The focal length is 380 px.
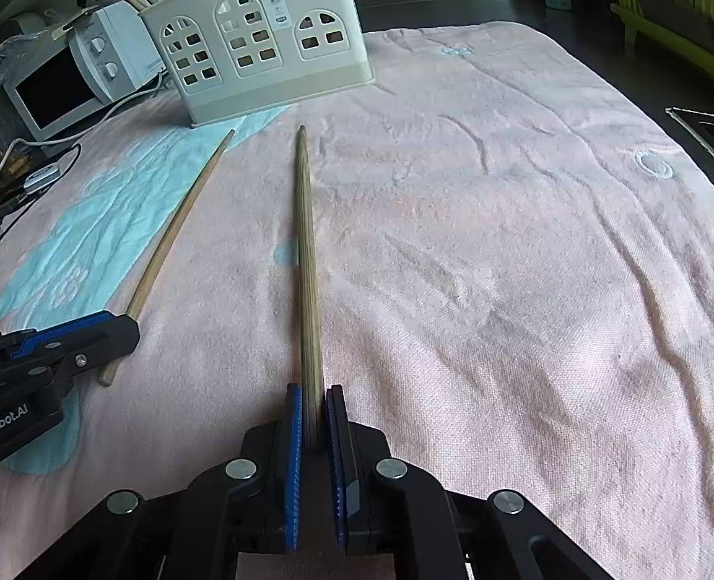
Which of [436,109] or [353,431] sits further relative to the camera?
[436,109]

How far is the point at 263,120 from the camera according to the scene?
310mm

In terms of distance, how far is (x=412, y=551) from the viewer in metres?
0.054

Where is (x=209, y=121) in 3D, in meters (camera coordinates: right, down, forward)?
(-0.146, -0.175, 0.341)

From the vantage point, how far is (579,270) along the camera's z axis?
0.143m

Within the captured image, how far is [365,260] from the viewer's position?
0.170m

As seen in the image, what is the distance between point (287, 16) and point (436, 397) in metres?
0.318

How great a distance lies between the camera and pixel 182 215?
0.226 m

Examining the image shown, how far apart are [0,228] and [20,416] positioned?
51.3 centimetres

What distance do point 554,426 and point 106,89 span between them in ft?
3.312

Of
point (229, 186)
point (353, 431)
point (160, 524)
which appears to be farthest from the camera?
point (229, 186)

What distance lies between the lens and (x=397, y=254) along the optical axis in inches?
6.63

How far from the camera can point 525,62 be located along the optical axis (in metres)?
0.311

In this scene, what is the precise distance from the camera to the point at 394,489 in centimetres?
7.2

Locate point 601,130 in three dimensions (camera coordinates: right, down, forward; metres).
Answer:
(0.172, -0.109, 0.207)

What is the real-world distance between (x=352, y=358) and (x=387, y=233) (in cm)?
6.8

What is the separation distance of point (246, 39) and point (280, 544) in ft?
1.176

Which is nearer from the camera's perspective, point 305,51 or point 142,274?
point 142,274

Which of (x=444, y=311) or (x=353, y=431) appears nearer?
(x=353, y=431)

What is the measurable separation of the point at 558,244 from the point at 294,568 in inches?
6.38

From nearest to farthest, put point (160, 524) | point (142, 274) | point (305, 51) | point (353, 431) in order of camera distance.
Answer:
1. point (160, 524)
2. point (353, 431)
3. point (142, 274)
4. point (305, 51)

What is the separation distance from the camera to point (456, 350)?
131mm

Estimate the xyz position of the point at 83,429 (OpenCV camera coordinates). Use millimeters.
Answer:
(-126, 66, 136)
